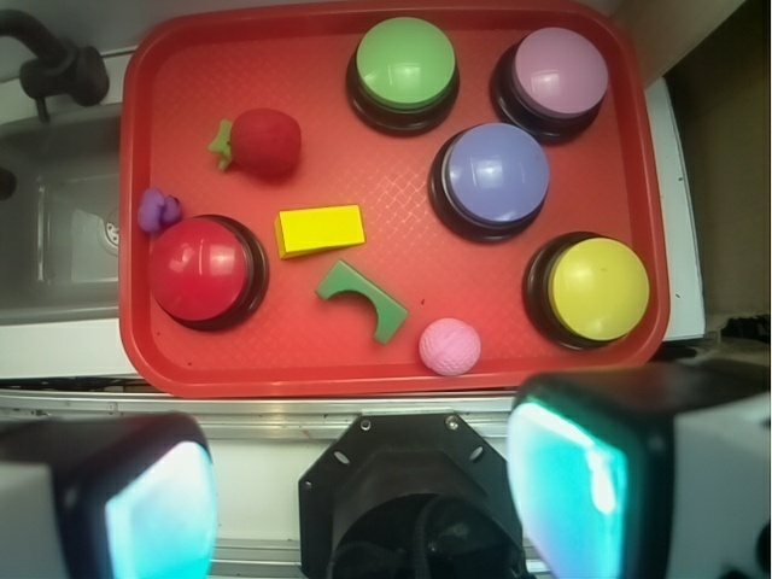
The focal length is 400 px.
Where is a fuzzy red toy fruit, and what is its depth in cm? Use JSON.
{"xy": [265, 144], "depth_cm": 28.1}
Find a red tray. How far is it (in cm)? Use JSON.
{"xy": [146, 98], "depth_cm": 30.7}
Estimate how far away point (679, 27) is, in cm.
27.2
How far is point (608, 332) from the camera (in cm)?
27.7
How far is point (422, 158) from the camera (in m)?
0.313
